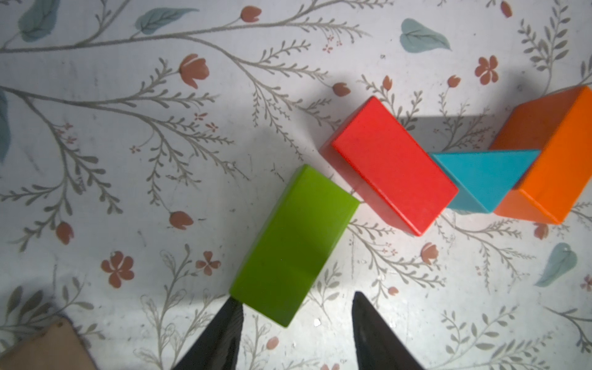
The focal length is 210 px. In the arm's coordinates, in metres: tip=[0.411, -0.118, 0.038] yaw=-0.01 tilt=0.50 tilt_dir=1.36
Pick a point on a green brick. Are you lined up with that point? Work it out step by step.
Green brick: at (309, 219)
Going straight down, the gripper lands at: (296, 301)
Offset right in the image ≈ 0.005 m
Offset up in the image ≈ 0.037 m
Image right, in the arm's axes = (cos(yaw), sin(yaw)) = (cos(-0.01), sin(-0.01)) = (1.000, -0.010)
Image up, in the arm's axes = (-sin(yaw), cos(yaw)) = (0.010, 1.000)
Move = offset right × image right + offset up × image up = 0.005 × (1.000, -0.010) + 0.037 × (0.010, 1.000) = (0.005, 0.037) m
Target = tip + move = (0.411, -0.118) + (0.005, 0.037) = (0.416, -0.081) m
Distance to move = √(0.005² + 0.037²) = 0.037 m
Lined up (within 0.02 m)? 0.037 ≥ 0.02, so no
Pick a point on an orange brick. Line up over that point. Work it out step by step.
Orange brick: at (539, 127)
Going straight down, the gripper lands at: (296, 301)
Offset right in the image ≈ 0.126 m
Offset up in the image ≈ 0.078 m
Image right, in the arm's axes = (cos(yaw), sin(yaw)) = (cos(-0.01), sin(-0.01)) = (1.000, -0.010)
Image up, in the arm's axes = (-sin(yaw), cos(yaw)) = (0.010, 1.000)
Move = offset right × image right + offset up × image up = 0.126 × (1.000, -0.010) + 0.078 × (0.010, 1.000) = (0.127, 0.077) m
Target = tip + move = (0.411, -0.118) + (0.127, 0.077) = (0.538, -0.041) m
Distance to move = √(0.127² + 0.077²) = 0.149 m
Lined up before moving (within 0.02 m)? 0.149 ≥ 0.02, so no
